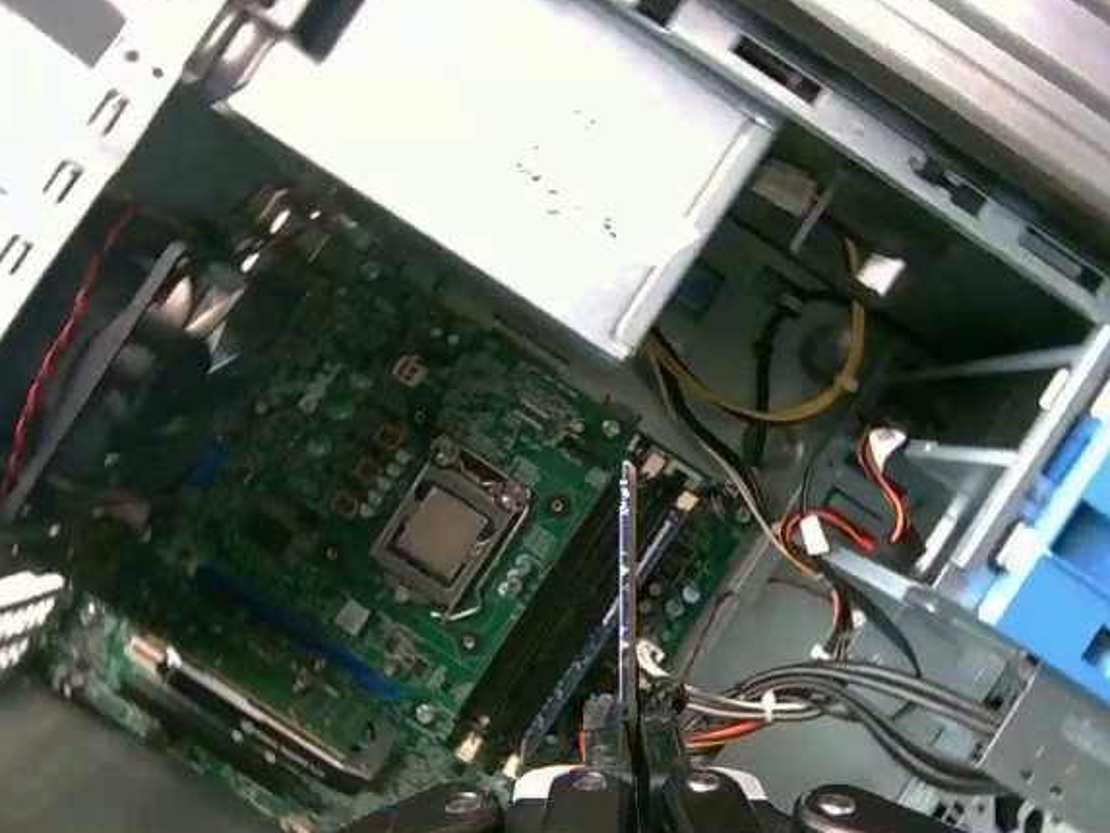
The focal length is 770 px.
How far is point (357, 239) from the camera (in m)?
0.351
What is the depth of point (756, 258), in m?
0.365
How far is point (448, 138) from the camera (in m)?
0.210
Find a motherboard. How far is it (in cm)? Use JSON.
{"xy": [363, 615], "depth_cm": 35.3}
